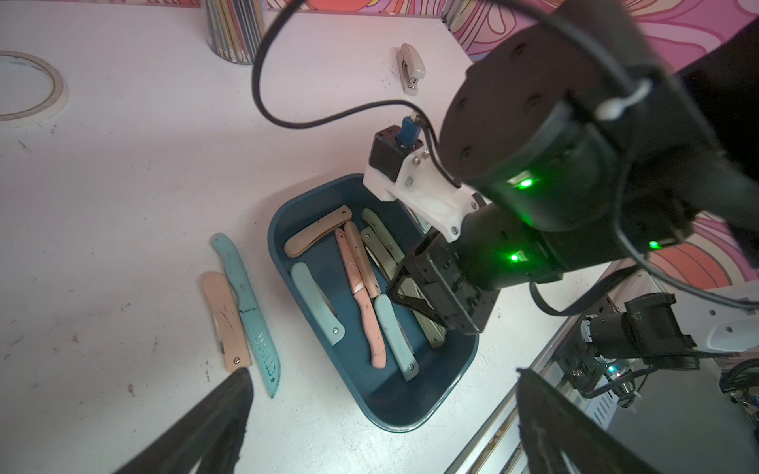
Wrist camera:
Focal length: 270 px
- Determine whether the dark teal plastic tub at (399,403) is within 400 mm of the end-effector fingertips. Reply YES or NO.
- YES
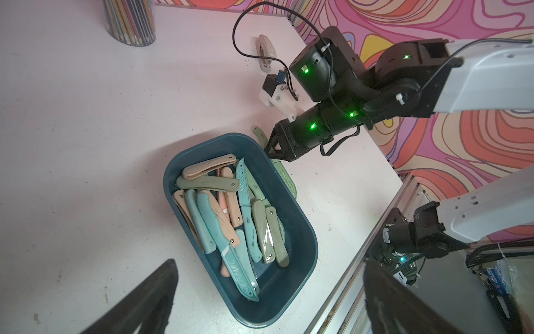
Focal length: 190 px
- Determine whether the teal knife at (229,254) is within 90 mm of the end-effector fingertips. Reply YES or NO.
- NO
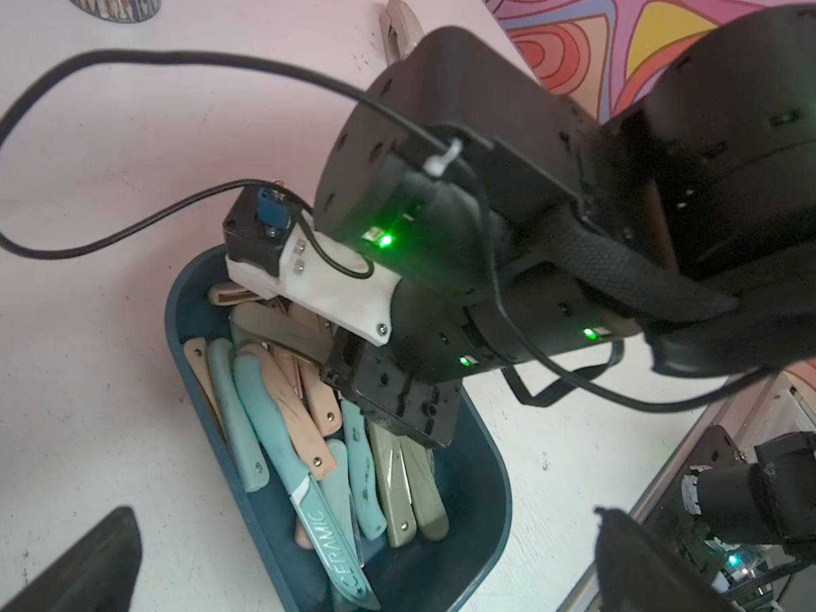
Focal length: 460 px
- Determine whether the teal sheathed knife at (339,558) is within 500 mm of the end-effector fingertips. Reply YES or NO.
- YES
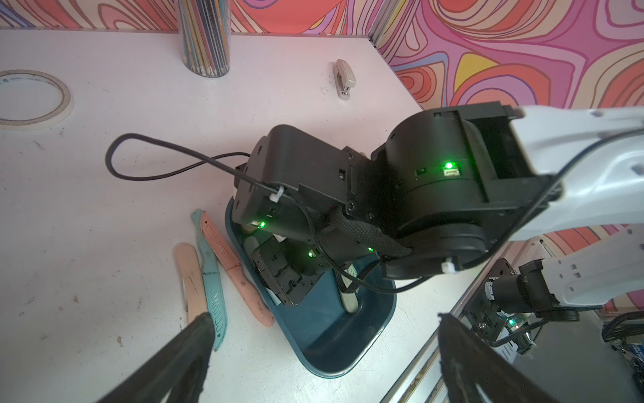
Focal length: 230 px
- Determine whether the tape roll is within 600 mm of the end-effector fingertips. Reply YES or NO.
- YES
